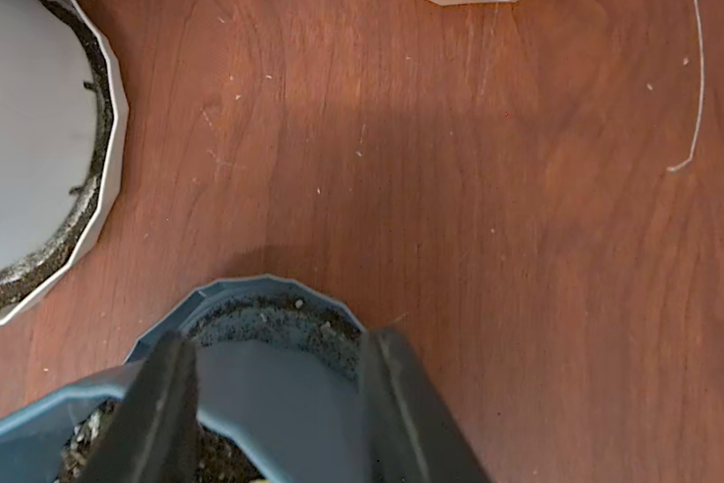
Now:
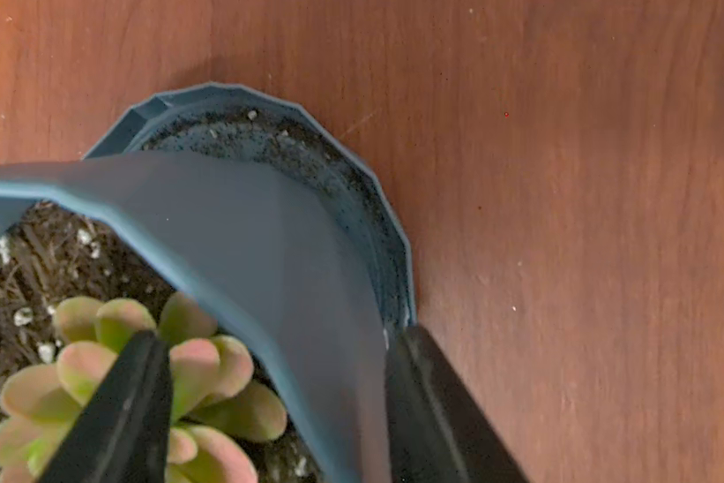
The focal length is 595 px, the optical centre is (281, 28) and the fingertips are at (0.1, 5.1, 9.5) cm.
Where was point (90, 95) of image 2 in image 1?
[154, 266]
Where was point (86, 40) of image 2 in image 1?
[156, 216]
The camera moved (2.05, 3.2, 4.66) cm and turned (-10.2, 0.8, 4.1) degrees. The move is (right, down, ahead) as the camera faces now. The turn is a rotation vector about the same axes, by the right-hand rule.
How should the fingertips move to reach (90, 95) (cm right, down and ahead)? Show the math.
Match in image 1: (154, 266)
Lens distortion: small
With the camera's turn undone = (154, 266) rotated by (10.2, -0.8, -4.1) degrees = (165, 159)
Disparity in x = 165 - 90 = 75 px
Pixels from centre = 165 - 281 = -116 px
Depth = (focal length × move right - pixels from centre × move ahead) / disparity = (595 × 2.05 - (-116) × 4.66) / 75 = (1219.75 - (-540.56)) / 75 = 1760.31 / 75 = 23.5 cm
Right of the camera ≈ -7.5 cm
Down from the camera ≈ 2.5 cm
Offset = (right, down, depth) - fingertips = (-7.5, 2.5, 23.5) - (0.1, 5.1, 9.5) = (-7.6, -2.6, 14.0) cm
Is that point where the fingertips would close? no
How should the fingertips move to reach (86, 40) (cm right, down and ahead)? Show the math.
Match in image 1: (156, 216)
Lens distortion: small
With the camera's turn undone = (156, 216) rotated by (10.2, -0.8, -4.1) degrees = (162, 113)
Disparity in x = 162 - 86 = 76 px
Pixels from centre = 162 - 281 = -119 px
Depth = (focal length × move right - pixels from centre × move ahead) / disparity = (595 × 2.05 - (-119) × 4.66) / 76 = (1219.75 - (-554.54)) / 76 = 1774.29 / 76 = 23.3 cm
Right of the camera = (x - centre x) × depth / focal length = (86 - 281) × 23.3 / 595 = -7.6 cm
Down from the camera = (y - centre y) × depth / focal length = (40 - 28) × 23.3 / 595 = 0.5 cm
Offset = (right, down, depth) - fingertips = (-7.6, 0.5, 23.3) - (0.1, 5.1, 9.5) = (-7.7, -4.6, 13.8) cm
Is that point where the fingertips would close? no
